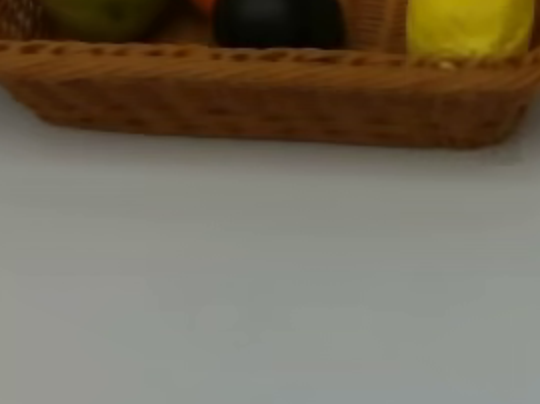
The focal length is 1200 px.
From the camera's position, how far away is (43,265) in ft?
1.738

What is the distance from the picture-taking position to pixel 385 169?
0.547m

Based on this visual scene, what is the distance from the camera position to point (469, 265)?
1.634 ft

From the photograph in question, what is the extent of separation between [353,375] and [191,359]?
65mm

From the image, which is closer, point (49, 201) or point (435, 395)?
point (435, 395)

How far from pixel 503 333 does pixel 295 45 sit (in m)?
0.156

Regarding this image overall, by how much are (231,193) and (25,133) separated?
0.371 ft

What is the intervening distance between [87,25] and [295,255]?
0.525 ft

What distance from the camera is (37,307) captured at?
1.679 ft

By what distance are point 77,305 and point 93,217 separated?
5.2 centimetres

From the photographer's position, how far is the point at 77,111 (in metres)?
0.564

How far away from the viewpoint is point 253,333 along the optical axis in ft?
1.596

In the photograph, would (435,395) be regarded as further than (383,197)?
No

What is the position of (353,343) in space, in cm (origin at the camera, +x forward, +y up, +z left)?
(47.5, -5.6, -3.3)

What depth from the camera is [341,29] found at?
550mm

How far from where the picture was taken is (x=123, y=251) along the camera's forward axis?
20.86 inches

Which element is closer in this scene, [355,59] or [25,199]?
[355,59]

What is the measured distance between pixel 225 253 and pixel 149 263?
32 mm

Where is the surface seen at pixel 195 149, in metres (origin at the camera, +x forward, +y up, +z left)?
(0.573, 0.025, 0.035)

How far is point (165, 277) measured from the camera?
516 mm

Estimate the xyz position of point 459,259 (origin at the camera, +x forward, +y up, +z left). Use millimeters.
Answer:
(501, -24, -79)
